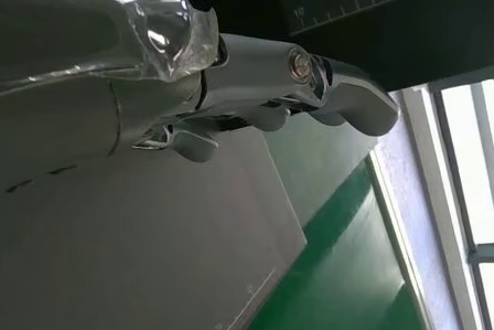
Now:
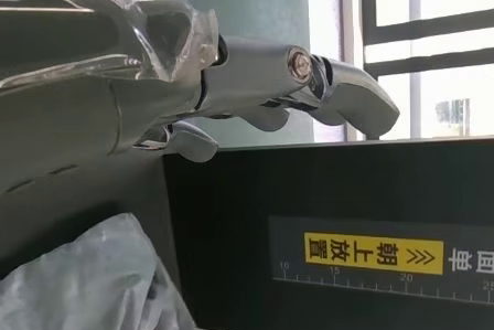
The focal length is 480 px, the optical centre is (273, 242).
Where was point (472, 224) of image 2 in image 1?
out of view
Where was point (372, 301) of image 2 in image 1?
[404, 11]
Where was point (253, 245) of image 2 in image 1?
[260, 4]
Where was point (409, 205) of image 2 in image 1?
out of view
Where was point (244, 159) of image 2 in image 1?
out of view
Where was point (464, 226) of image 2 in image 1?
out of view
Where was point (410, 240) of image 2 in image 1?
out of view
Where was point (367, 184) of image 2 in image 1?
out of view
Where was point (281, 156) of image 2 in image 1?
out of view
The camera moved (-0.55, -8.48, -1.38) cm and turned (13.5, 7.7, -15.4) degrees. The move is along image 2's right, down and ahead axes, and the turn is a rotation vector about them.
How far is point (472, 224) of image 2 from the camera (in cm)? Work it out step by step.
Same point in image 1: out of view, so can't triangulate
Depth ≈ 27.3 cm
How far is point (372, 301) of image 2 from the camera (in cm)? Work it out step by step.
Same point in image 1: (404, 11)
Lens distortion: small
With the camera's turn undone = (404, 11) rotated by (-13.5, -7.7, 15.4) degrees = (367, 172)
Parallax in y = 172 - 301 = -129 px
Pixels from centre = 172 - 242 = -70 px
Depth = (focal length × move down - pixels from centre × move ahead) / parallax = (480 × (-8.48) - (-70) × (-1.38)) / (-129) = (-4070.4 - 96.6) / (-129) = -4167 / (-129) = 32.3 cm
